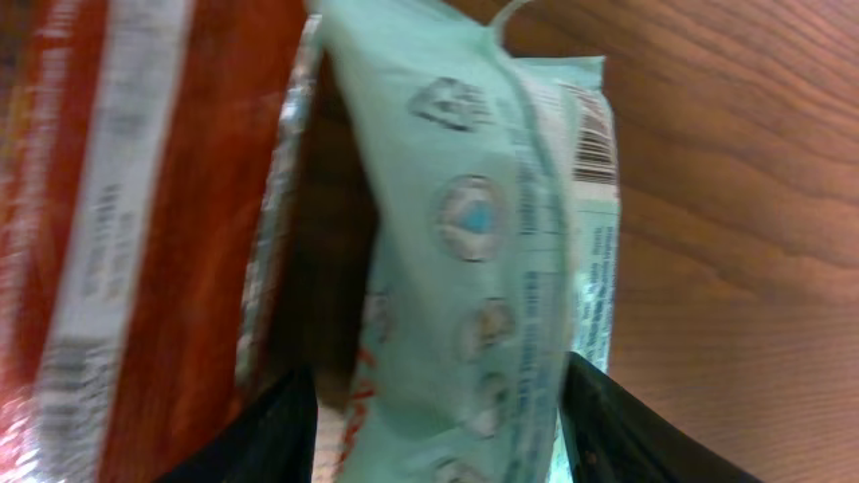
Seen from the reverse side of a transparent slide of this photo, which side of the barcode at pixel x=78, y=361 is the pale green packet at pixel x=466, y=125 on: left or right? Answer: Left.
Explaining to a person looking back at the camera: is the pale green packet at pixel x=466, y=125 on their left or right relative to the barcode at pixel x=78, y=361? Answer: Left.
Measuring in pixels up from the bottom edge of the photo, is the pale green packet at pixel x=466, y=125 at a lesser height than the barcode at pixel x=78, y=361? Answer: No.
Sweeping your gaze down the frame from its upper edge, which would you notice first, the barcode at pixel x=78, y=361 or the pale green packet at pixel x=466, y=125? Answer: The pale green packet.
